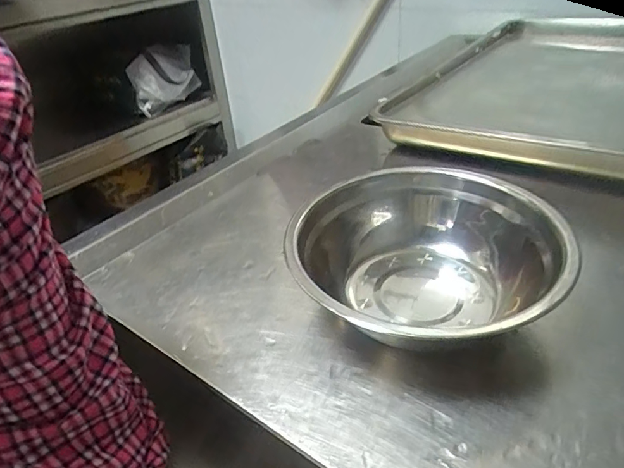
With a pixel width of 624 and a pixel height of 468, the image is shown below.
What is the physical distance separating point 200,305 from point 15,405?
149 mm

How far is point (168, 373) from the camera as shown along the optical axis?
348 mm

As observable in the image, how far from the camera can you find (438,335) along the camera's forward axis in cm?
24.4

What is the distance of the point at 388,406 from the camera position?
27.8 centimetres

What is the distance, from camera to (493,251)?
0.353 m

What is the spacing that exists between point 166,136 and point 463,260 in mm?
1333

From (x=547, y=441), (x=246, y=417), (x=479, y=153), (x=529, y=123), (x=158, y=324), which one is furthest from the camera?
(x=529, y=123)

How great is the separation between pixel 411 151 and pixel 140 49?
45.07 inches

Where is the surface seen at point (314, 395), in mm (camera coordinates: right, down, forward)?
(1, 104, 290)

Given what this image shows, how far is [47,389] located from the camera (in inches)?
9.79

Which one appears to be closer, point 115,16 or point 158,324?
point 158,324

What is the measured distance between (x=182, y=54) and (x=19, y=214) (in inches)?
54.55

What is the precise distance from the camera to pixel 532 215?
1.143 feet

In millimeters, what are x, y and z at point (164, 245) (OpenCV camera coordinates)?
(-151, 11, 461)

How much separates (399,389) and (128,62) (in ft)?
4.642

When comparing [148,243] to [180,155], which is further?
[180,155]

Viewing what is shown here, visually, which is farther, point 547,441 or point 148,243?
point 148,243

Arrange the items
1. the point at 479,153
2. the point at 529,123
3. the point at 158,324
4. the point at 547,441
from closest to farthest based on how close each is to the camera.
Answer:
the point at 547,441
the point at 158,324
the point at 479,153
the point at 529,123

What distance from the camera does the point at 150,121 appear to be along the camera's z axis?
4.745 feet

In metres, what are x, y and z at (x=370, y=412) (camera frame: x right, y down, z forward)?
(0.036, 0.109, 0.276)

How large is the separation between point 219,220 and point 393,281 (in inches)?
7.81

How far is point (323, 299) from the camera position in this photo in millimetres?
275

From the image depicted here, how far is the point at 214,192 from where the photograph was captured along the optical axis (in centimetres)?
52.4
